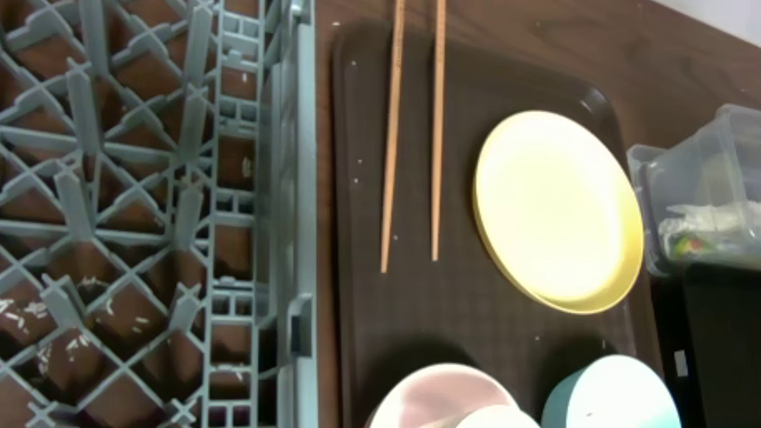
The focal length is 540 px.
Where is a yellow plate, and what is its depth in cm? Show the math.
Pixel: (557, 212)
Opposite edges: (558, 115), (558, 308)
Size in pixels = 308 - 115 = 193 px
True size ~ 17.8 cm
Distance from the camera = focal length * true size / size in pixels = 540 * 17.8 / 193 = 49.8 cm
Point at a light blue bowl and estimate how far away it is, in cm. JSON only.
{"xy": [616, 375], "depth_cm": 43.1}
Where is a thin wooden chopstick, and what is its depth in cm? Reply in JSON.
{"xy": [398, 27], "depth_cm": 44.9}
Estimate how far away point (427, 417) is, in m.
0.37
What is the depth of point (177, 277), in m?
0.33
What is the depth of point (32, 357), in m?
0.29
